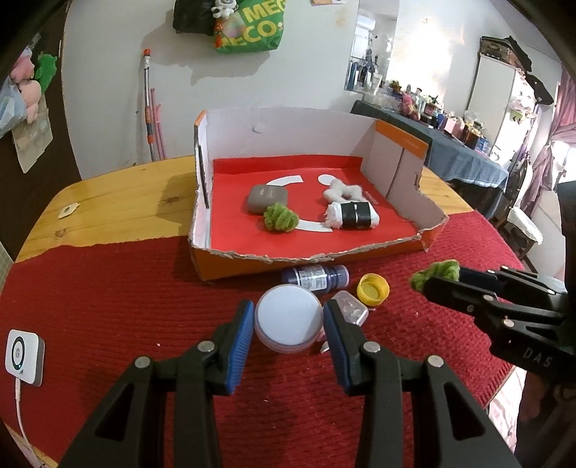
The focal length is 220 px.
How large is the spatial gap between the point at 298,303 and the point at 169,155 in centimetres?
135.6

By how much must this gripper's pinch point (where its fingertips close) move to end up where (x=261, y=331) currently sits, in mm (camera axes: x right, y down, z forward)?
(-14, 9, -20)

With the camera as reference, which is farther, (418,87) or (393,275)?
(418,87)

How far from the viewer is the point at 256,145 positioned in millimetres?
308

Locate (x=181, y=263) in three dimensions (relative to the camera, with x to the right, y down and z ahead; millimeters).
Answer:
(-107, 14, 202)

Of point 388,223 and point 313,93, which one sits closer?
point 388,223

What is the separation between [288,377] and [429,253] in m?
0.230

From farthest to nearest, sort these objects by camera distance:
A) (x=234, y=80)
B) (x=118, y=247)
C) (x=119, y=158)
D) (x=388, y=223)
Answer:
(x=119, y=158)
(x=234, y=80)
(x=388, y=223)
(x=118, y=247)

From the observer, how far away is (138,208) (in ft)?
0.865

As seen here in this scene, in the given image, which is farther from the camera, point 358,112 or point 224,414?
point 358,112

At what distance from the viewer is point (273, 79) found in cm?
95.3

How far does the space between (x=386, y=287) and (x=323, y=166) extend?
0.245 metres

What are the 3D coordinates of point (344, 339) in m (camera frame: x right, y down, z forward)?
(0.023, 0.037, 0.084)

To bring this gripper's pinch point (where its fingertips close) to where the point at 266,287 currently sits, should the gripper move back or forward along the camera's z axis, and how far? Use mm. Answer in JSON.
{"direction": "forward", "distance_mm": 63}

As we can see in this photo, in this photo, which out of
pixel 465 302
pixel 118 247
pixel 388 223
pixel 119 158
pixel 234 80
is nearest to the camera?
pixel 465 302

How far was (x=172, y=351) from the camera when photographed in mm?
143

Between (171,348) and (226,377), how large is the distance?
0.110 m

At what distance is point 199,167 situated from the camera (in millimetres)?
213

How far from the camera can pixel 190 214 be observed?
0.862 feet

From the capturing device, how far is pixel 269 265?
0.563 ft

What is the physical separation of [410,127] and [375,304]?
0.991 m

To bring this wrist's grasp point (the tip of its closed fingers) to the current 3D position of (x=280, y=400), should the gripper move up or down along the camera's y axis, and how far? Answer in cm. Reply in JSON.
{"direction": "down", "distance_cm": 7.1}

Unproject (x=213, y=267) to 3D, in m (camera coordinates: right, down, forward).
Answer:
(-0.061, 0.015, 0.171)

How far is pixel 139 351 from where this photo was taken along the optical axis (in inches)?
5.35

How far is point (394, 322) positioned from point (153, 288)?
0.744 feet

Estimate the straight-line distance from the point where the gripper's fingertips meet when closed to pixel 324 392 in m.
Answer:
0.074

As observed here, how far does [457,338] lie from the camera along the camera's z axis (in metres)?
0.164
